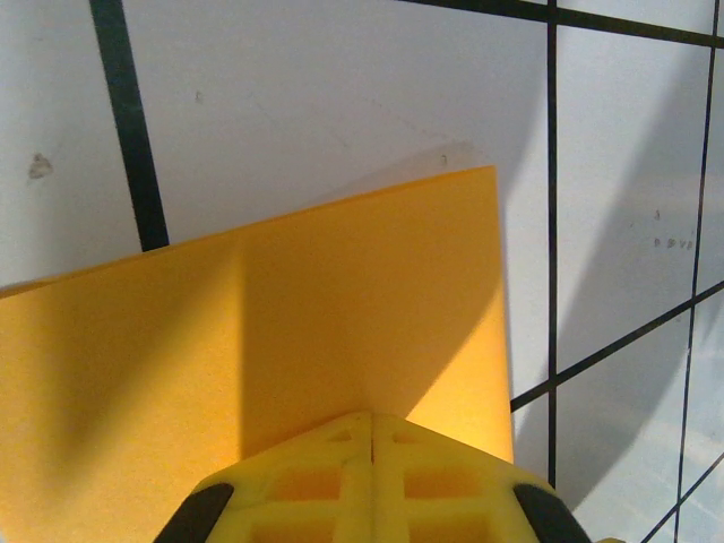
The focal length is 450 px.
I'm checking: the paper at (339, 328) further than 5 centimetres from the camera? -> Yes
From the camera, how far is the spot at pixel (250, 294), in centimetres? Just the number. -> 7.5
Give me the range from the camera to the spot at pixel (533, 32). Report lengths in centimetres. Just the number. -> 10.7
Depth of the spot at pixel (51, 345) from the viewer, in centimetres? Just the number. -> 6.0
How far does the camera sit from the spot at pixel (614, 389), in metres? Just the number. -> 0.156
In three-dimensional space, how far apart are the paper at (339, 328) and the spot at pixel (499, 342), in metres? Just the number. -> 0.049
